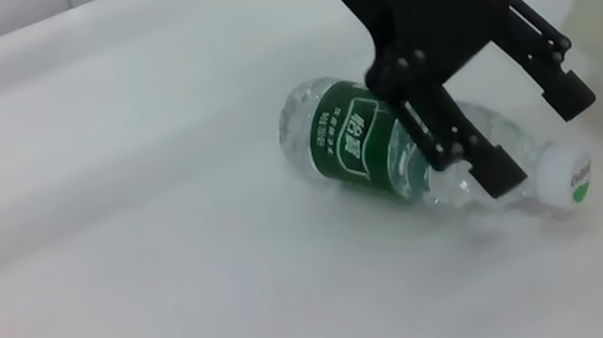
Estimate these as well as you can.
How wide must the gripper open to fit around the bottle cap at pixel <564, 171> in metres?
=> 0.03 metres
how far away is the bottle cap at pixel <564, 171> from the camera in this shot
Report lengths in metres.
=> 0.44 metres
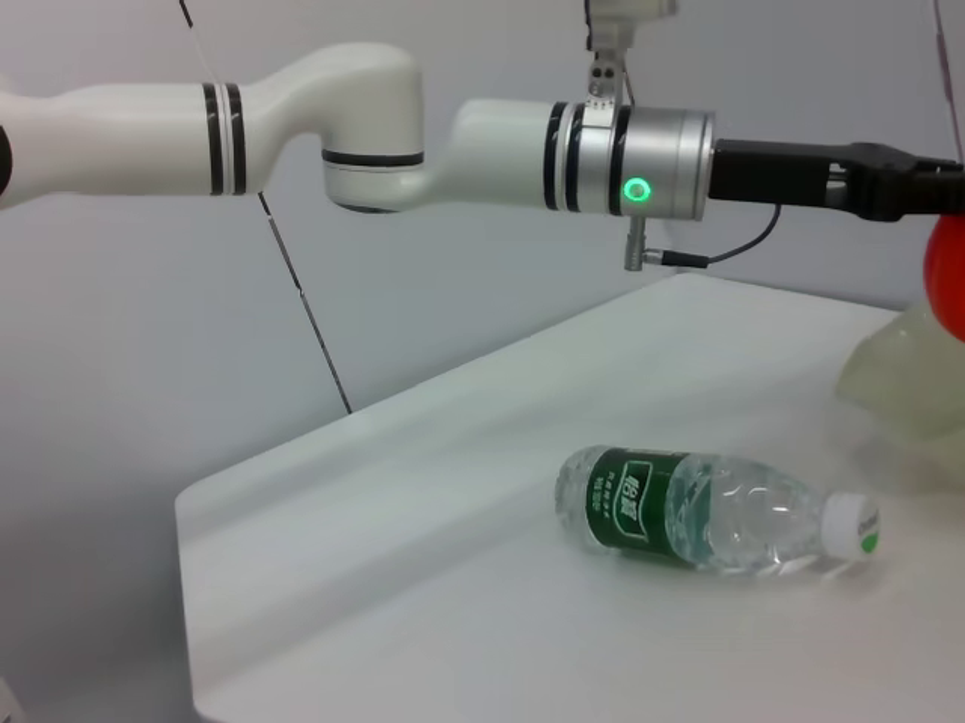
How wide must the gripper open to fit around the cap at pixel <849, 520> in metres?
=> 0.03 metres
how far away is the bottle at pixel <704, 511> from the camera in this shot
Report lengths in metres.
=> 0.48 metres
